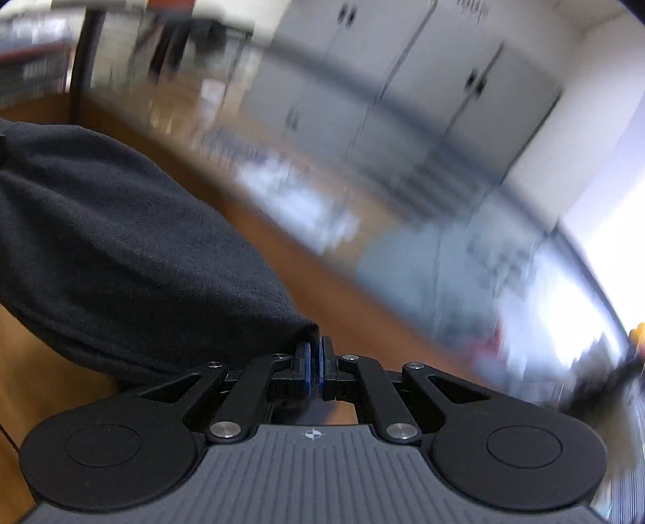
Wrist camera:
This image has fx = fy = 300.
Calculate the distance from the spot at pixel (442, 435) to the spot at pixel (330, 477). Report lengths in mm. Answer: around 25 mm
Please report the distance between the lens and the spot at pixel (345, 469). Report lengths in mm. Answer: around 45 mm
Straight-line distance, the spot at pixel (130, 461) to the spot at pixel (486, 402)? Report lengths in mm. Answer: around 81 mm
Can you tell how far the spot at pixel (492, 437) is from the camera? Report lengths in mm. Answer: around 48 mm
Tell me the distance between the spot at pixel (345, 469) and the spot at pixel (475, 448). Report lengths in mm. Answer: around 27 mm
